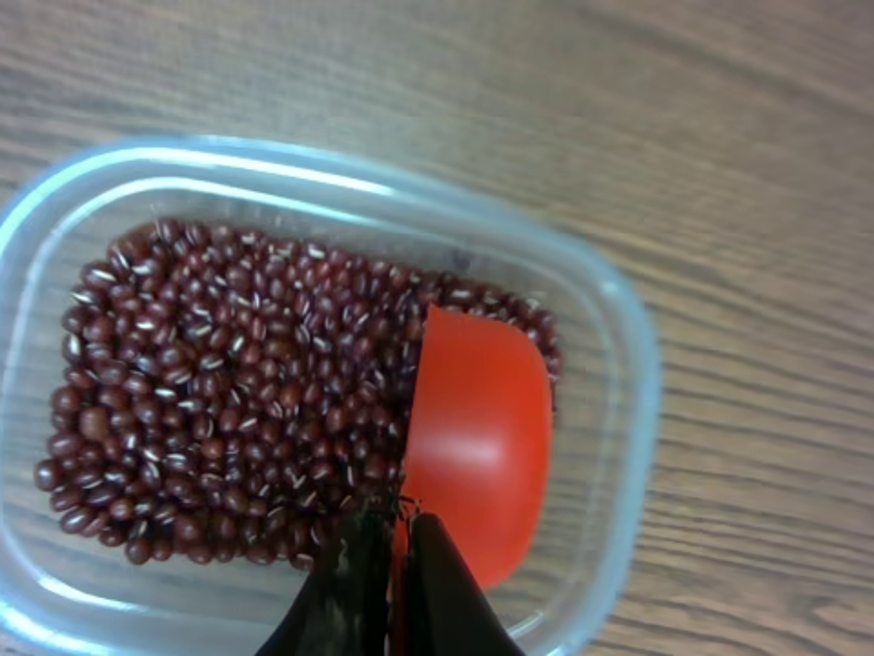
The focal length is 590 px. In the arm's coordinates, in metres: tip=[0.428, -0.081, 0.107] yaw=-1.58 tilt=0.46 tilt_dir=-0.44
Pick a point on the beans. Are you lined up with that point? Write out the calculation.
Beans: pixel (213, 401)
Going straight down, the gripper lands at: (353, 444)
Gap right in the picture ≈ -0.038 m
Gap up in the picture ≈ 0.013 m
Picture right, in the arm's axes = (cos(yaw), sin(yaw)) = (cos(-1.58), sin(-1.58)) = (-0.009, -1.000)
Picture up, in the arm's axes = (-sin(yaw), cos(yaw)) = (1.000, -0.009)
Move = gap right × picture right + gap up × picture up = -0.038 × (-0.009, -1.000) + 0.013 × (1.000, -0.009) = (0.013, 0.038) m
New position = tip + move = (0.428, -0.081) + (0.013, 0.038) = (0.441, -0.043) m
Length of the move = √(0.013² + 0.038²) = 0.040 m
Lined up (within 0.02 m)? 0.040 ≥ 0.02, so no
